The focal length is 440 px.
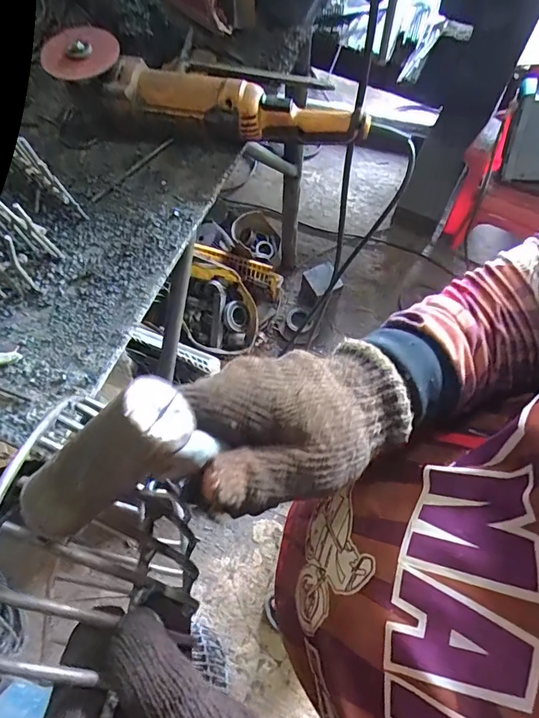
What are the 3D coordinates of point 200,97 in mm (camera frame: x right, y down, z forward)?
(-80, -301, 510)

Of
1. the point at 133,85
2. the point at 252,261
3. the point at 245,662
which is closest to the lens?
the point at 133,85

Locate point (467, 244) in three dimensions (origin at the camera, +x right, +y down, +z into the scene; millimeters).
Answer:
(680, -393, 1520)

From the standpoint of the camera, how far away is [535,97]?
1.162m

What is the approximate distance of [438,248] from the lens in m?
1.492

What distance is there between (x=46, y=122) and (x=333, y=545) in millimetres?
615

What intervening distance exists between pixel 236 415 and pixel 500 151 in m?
1.519

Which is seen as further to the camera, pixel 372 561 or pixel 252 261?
pixel 252 261

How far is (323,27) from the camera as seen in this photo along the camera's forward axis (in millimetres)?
1295

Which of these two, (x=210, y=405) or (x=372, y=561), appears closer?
(x=210, y=405)

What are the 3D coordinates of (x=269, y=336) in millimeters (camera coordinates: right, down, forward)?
(1, -71, 1390)

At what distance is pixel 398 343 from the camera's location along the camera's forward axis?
273 millimetres

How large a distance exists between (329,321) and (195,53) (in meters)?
0.905

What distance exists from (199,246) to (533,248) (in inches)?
45.87

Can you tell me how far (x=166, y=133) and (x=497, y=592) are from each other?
60.9 cm

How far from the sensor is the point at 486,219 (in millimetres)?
1377

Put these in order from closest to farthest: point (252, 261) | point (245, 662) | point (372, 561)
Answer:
point (372, 561) → point (245, 662) → point (252, 261)

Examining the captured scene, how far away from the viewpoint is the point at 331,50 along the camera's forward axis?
137.6 centimetres

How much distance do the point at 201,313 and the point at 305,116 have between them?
77.8 cm

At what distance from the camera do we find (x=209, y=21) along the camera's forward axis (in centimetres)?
60.0

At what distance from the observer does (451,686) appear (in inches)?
8.06

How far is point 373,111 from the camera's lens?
1.864 metres

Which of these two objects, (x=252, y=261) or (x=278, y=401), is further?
(x=252, y=261)
